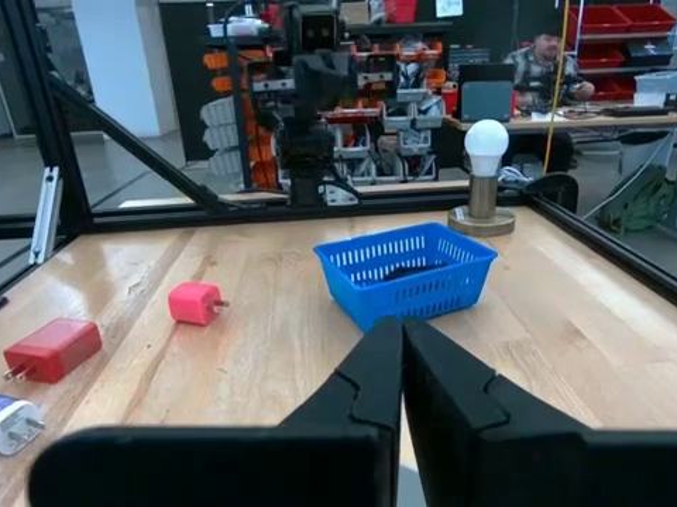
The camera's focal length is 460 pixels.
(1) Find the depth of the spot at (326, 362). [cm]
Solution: 38.2
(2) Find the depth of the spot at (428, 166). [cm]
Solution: 225.8
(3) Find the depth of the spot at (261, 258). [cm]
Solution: 59.0
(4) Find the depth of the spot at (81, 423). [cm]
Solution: 33.3
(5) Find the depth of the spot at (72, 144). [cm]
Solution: 69.5
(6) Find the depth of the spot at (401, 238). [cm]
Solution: 50.2
